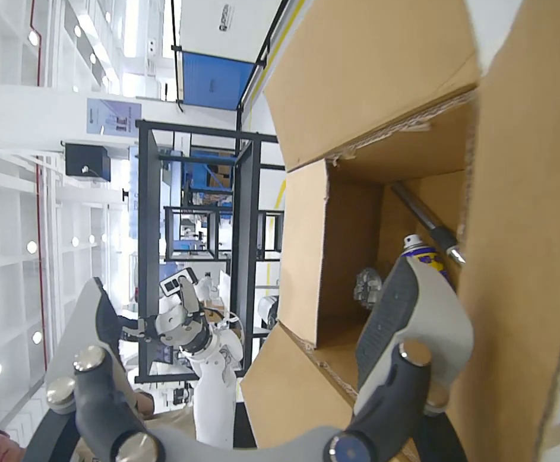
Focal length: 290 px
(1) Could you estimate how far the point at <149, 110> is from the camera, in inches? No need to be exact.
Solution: 140 inches
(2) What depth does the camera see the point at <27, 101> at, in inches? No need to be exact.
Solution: 118 inches
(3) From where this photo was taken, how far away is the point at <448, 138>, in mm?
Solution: 228 millimeters
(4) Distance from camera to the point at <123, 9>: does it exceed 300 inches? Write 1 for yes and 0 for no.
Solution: 0
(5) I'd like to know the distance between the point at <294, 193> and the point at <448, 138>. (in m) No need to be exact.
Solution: 0.22 meters
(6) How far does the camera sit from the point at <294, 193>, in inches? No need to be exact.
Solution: 16 inches
